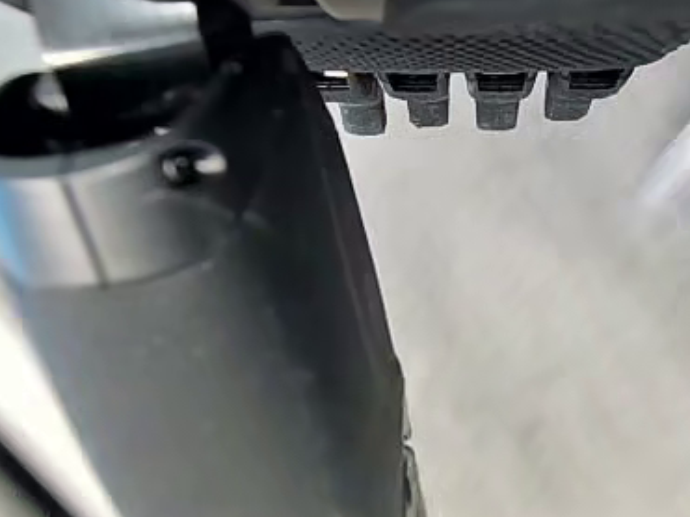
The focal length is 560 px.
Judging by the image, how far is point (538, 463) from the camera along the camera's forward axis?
2.667 ft

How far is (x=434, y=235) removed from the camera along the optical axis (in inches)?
28.30

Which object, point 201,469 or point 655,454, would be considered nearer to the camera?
point 201,469

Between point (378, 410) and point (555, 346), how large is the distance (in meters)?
0.71

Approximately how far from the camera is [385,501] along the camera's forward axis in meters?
0.07

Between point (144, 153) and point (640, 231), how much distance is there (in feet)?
2.12

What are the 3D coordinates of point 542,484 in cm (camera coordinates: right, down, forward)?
(29.7, 34.5, 82.8)

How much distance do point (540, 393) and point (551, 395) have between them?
0.01m

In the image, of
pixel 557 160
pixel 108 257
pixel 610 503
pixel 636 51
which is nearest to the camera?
pixel 108 257

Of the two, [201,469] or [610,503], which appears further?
[610,503]

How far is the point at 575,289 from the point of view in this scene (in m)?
0.66

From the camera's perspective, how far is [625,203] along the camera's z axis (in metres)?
0.58

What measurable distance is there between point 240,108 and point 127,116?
0.01m

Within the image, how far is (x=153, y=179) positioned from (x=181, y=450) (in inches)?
1.02

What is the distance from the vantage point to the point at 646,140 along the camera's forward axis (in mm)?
545

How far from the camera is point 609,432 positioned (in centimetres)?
72.9

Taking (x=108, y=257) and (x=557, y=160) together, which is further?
(x=557, y=160)

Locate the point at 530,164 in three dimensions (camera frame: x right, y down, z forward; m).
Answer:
(0.211, -0.107, 0.617)

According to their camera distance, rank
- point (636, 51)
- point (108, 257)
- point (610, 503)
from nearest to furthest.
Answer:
point (108, 257) → point (636, 51) → point (610, 503)

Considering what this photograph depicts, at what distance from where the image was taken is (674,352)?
634mm

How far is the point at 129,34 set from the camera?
0.177 ft

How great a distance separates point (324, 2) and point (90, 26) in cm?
2.2

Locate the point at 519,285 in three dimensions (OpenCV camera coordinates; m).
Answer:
(0.221, 0.036, 0.694)
